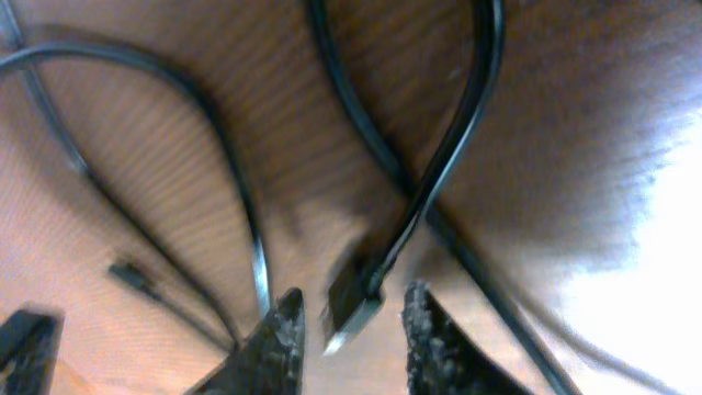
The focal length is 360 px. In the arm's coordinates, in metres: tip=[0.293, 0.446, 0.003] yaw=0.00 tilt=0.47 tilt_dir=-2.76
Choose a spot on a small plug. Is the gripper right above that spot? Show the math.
Small plug: pixel (354, 305)
Where the gripper would land: (349, 321)
Gap right in the image ≈ 0.001 m
Gap up in the image ≈ 0.006 m
Image right, in the arm's axes = (cos(yaw), sin(yaw)) = (cos(0.00), sin(0.00)) = (1.000, 0.000)
Image up, in the arm's axes = (-sin(yaw), cos(yaw)) = (0.000, 1.000)
Move = gap right × image right + gap up × image up = 0.001 × (1.000, 0.000) + 0.006 × (0.000, 1.000) = (0.001, 0.006) m
New position = tip + move = (0.293, 0.446) + (0.001, 0.006) = (0.294, 0.452) m
Length of the move = √(0.001² + 0.006²) = 0.006 m
Lined up (within 0.02 m)? 0.006 < 0.02, so yes
